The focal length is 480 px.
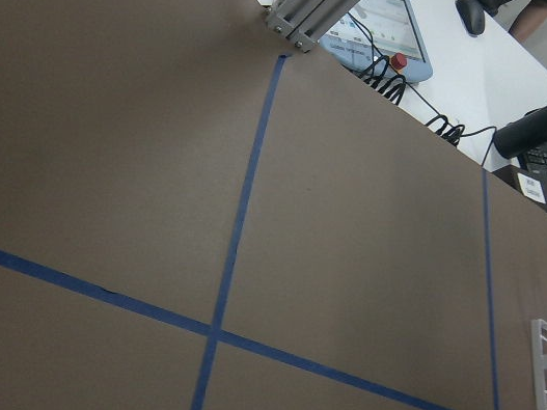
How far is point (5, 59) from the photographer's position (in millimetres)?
400

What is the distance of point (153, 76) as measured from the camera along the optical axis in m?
0.475

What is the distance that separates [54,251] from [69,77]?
0.513ft

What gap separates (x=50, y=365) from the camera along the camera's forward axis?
0.344m

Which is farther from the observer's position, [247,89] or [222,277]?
[247,89]

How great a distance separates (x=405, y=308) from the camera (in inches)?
22.08

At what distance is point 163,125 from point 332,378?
0.294m

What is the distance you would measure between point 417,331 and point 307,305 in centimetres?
16.0

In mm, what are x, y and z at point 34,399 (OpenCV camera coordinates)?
(-160, 130, 332)

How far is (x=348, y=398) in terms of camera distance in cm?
47.3

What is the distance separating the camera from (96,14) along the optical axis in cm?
46.2

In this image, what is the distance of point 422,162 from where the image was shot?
0.685 metres

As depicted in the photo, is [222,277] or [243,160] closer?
[222,277]

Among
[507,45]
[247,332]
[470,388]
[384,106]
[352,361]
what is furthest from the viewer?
[507,45]

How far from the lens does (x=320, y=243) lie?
52.1 cm

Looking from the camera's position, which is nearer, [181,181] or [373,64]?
[181,181]

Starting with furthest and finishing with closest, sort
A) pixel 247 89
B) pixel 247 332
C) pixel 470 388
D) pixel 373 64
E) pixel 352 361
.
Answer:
1. pixel 373 64
2. pixel 470 388
3. pixel 247 89
4. pixel 352 361
5. pixel 247 332

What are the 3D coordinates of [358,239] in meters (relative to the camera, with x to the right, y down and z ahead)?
(0.099, 0.040, 0.558)

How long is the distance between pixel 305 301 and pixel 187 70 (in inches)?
10.47

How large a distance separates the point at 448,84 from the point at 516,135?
0.589ft

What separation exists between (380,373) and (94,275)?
306mm

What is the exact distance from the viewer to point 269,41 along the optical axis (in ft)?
1.919

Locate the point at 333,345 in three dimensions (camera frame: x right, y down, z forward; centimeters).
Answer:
(6.1, 14.1, 48.6)
